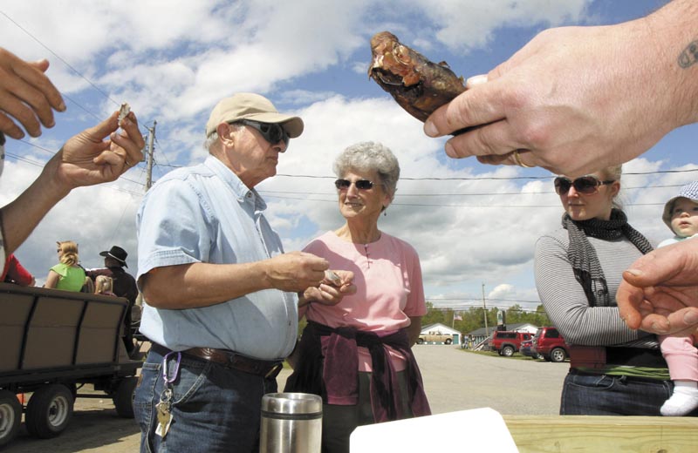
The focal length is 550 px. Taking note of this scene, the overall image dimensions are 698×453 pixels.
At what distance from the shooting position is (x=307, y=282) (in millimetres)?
2178

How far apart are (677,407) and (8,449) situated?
19.5ft

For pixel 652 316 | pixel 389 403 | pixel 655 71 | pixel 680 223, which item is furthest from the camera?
pixel 680 223

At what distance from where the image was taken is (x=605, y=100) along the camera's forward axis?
1.02 metres

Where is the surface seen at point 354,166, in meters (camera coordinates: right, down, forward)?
(0.03, -0.35, 3.21)

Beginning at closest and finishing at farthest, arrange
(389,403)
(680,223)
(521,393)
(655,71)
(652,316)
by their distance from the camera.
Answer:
(655,71)
(652,316)
(389,403)
(680,223)
(521,393)

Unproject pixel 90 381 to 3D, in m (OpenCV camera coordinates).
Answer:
(-3.28, 1.96, 6.99)

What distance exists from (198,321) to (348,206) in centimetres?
125

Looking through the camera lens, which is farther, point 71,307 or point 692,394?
point 71,307

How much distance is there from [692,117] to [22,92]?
5.87 feet

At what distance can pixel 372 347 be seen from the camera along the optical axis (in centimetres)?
268

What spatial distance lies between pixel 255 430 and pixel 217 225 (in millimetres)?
854

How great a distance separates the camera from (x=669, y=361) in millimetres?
2248

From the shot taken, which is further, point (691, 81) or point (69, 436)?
point (69, 436)

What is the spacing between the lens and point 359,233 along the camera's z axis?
3.21 meters

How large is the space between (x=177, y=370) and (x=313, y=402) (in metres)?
0.79

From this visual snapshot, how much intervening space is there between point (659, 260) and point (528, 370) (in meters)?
19.4

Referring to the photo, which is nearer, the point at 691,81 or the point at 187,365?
the point at 691,81

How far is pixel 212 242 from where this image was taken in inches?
90.4

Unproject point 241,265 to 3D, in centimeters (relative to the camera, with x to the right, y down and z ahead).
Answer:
(-41, 15, 212)

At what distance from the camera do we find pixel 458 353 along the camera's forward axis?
38.2 meters

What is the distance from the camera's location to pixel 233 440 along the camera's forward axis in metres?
2.13

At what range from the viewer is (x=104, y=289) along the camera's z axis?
8.12m
